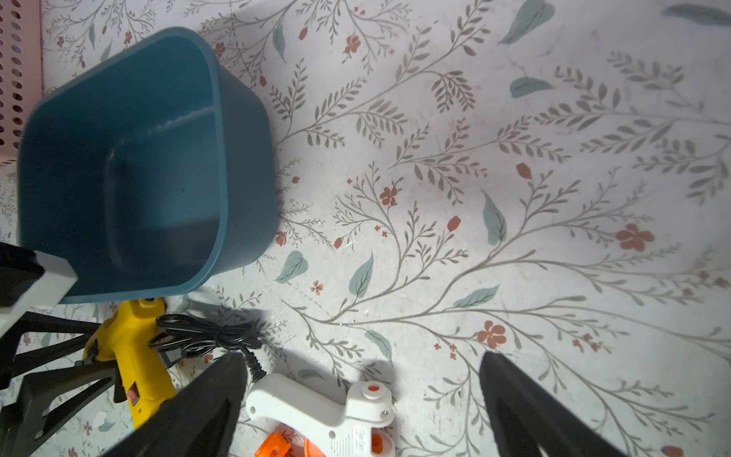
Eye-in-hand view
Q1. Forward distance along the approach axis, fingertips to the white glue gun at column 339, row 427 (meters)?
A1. 0.033 m.

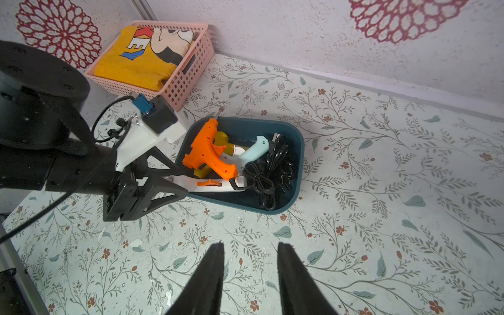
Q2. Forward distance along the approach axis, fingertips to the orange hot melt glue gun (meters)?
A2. 0.224 m.

